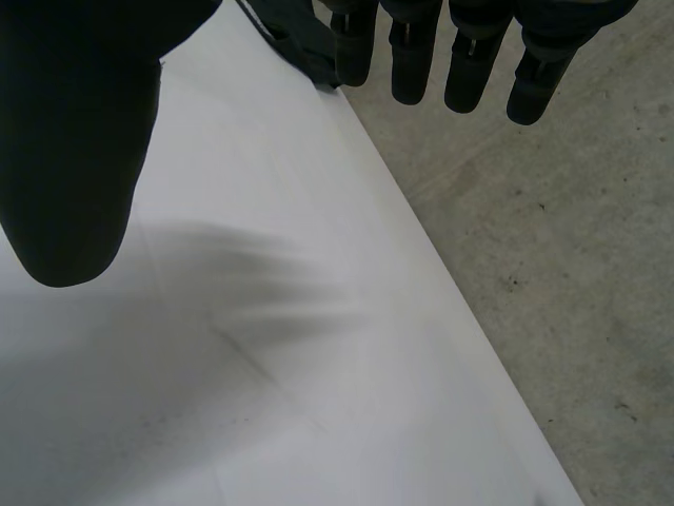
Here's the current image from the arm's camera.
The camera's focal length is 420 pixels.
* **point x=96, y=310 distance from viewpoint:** 15.7 cm
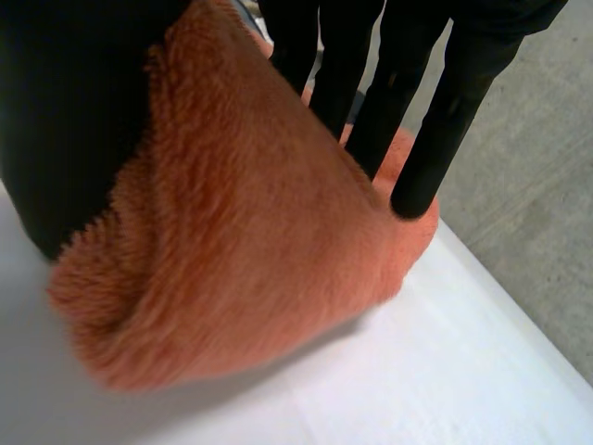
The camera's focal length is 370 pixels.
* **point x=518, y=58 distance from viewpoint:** 58.5 cm
